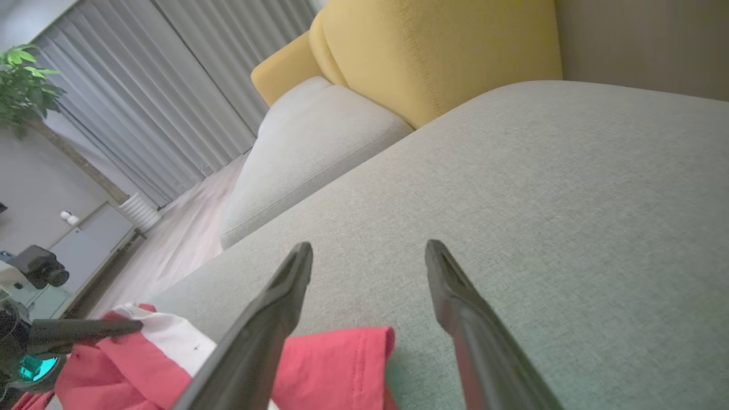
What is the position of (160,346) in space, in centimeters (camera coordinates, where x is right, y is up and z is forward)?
(-17.6, -10.3, 23.7)

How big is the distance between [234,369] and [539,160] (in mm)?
287

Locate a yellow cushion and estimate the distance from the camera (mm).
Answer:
(433, 52), 512 mm

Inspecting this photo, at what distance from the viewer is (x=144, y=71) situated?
3.014 metres

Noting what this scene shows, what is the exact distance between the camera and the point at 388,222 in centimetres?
29.0

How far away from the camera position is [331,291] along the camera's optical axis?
0.836 feet

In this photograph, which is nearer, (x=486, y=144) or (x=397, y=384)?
(x=397, y=384)

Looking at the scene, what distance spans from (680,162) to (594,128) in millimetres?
82

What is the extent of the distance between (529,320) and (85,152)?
4366mm

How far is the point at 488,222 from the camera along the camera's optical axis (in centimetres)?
23.0

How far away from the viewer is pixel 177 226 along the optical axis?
2.486 meters

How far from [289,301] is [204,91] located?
157.47 inches

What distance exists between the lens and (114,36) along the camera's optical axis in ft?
9.221

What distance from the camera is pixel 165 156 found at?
11.391 feet

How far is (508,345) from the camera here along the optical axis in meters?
0.067

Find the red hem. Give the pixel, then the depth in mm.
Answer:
[330, 365], 164 mm

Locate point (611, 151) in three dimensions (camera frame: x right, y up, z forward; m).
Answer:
(0.203, 0.063, 0.225)

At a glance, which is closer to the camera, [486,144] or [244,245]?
[486,144]

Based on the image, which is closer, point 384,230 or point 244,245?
point 384,230
